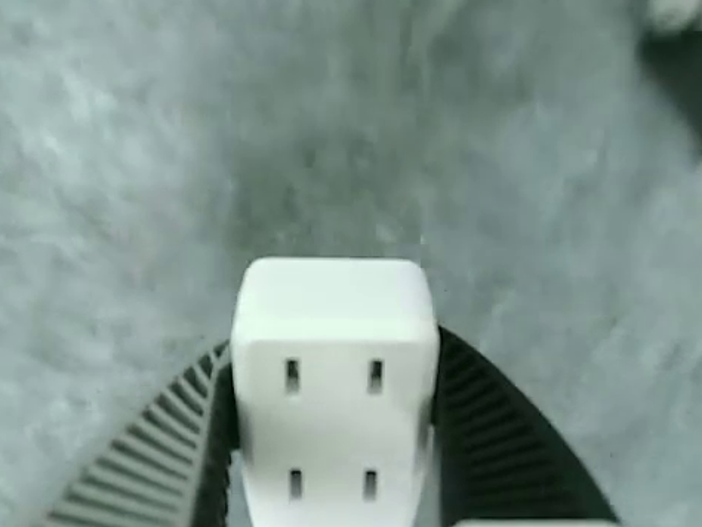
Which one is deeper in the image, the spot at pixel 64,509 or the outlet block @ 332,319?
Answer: outlet block @ 332,319
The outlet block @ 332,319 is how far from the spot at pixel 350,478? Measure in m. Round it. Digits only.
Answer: 0.03
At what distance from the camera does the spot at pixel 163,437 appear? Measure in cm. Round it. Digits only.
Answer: 10
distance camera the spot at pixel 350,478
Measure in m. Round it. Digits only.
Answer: 0.13
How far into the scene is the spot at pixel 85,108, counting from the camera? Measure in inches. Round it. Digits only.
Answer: 5
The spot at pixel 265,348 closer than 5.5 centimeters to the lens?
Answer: No.
